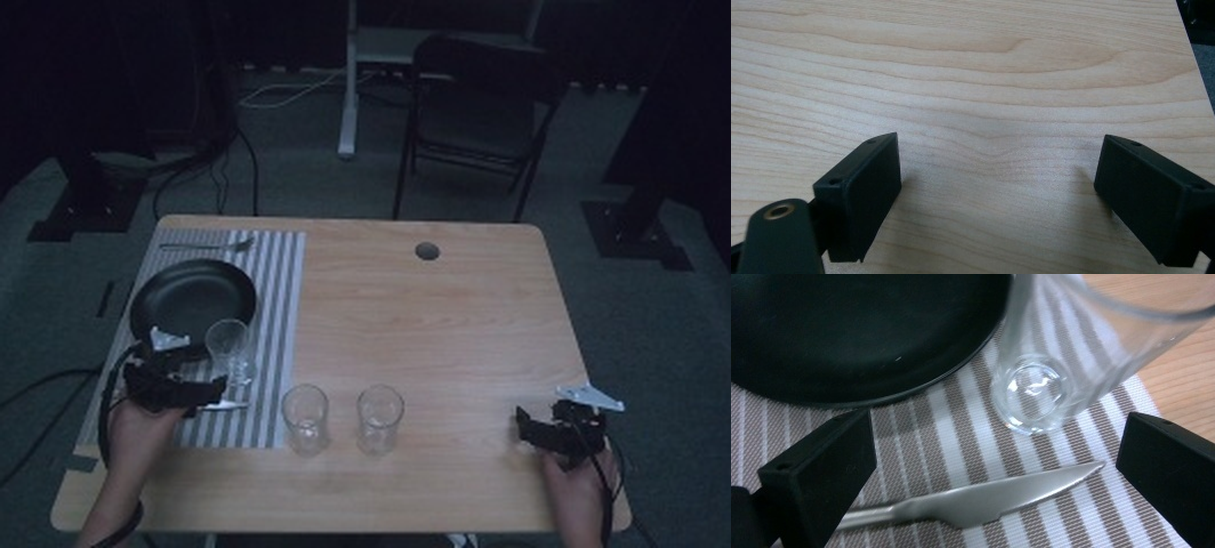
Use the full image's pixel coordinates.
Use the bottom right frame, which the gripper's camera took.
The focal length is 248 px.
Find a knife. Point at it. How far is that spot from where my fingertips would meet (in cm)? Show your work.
Where the fingertips would meet: at (995, 425), depth ≈ 11.2 cm
Knife: at (971, 499), depth ≈ 14.0 cm
Ahead = object depth − fingertip depth = 14.0 − 11.2 = 2.8 cm
Right of the fingertips ≈ -1.1 cm
Down from the fingertips ≈ 4.4 cm
Total distance = √(ahead² + right² + down²) = √(2.8² + (-1.1)² + 4.4²) = 5.3 cm
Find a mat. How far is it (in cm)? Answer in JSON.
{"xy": [925, 440], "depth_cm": 15.5}
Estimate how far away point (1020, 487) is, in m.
0.14
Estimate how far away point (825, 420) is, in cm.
15.6
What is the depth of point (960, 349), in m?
0.16
